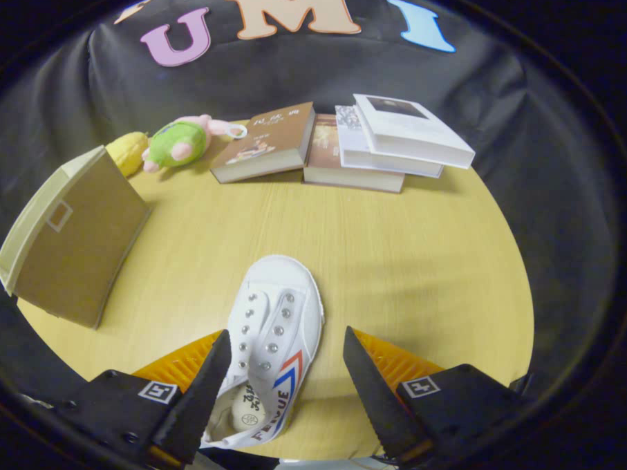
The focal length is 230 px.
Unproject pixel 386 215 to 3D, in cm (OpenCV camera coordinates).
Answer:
(10.9, -3.3, 32.8)

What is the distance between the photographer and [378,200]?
1.141ft

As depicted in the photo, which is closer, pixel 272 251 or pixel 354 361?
pixel 354 361

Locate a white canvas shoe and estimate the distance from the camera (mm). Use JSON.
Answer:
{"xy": [273, 330], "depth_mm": 184}

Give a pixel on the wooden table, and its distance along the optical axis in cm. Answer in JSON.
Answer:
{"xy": [428, 268], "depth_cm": 27.3}

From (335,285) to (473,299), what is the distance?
20.0cm

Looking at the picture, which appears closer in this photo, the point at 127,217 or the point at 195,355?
the point at 195,355

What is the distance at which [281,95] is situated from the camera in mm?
618

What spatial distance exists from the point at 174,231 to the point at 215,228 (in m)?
0.078

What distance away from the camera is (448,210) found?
1.091 feet

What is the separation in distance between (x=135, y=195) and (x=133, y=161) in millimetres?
235

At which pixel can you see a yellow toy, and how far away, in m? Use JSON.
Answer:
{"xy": [129, 151], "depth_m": 0.400}

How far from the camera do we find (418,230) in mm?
310

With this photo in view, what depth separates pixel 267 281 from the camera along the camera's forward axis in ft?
0.740

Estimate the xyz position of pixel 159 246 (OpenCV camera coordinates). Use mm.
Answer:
(-249, 18, 309)

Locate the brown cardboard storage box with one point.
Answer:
(72, 243)

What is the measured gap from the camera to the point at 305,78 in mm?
558

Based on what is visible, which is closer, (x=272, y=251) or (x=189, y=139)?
(x=272, y=251)

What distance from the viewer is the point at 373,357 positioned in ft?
0.339

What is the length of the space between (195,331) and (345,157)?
351 millimetres

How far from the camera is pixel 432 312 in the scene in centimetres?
23.8
